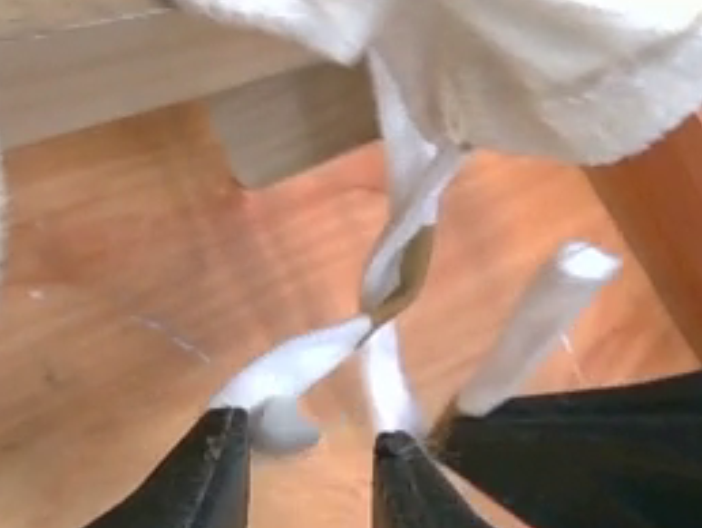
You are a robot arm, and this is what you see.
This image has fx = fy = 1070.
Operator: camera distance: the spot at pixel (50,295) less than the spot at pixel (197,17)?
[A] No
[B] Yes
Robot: A
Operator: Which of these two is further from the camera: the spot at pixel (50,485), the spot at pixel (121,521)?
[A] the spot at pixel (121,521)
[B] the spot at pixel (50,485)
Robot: B
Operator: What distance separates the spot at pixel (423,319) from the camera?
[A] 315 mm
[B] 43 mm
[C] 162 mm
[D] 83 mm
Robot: A
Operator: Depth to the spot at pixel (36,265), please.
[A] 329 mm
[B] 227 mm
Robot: B
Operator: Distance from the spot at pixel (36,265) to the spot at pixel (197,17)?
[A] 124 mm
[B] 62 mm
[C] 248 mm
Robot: A
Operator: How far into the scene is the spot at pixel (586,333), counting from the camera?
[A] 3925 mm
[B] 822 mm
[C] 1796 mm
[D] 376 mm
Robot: D
